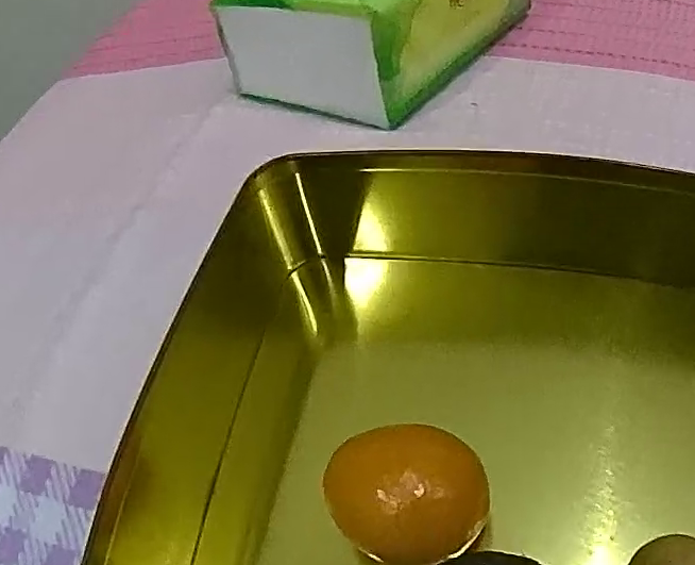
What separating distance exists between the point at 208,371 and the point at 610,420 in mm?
113

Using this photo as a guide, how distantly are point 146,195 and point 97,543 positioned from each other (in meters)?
0.190

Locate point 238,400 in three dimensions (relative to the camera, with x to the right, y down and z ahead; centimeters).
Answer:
(-3.3, 3.4, 19.3)

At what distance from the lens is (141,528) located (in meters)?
0.145

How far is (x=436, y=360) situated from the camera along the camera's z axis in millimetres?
196

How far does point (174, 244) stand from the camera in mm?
261

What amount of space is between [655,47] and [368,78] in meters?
0.156

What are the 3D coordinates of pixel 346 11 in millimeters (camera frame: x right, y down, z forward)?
(-5, -110, 248)

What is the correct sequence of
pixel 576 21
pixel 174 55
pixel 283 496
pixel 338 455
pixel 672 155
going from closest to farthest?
pixel 338 455 < pixel 283 496 < pixel 672 155 < pixel 576 21 < pixel 174 55

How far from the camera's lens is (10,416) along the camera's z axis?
224 millimetres

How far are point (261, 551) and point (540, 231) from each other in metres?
0.126

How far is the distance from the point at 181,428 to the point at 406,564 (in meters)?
0.068

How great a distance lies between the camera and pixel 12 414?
22.5 cm

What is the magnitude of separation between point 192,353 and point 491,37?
230 millimetres

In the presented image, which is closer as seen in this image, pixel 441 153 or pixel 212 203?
pixel 441 153

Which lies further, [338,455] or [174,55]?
[174,55]

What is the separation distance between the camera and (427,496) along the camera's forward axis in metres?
0.140

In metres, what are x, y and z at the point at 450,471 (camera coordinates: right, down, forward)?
(0.023, 0.043, 0.143)

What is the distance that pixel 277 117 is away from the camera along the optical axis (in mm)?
307

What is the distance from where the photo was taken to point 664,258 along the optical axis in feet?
0.619

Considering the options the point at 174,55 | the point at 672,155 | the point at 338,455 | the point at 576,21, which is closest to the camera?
the point at 338,455

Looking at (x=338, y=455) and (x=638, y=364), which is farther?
(x=638, y=364)

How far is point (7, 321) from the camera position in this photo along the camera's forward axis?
261 mm
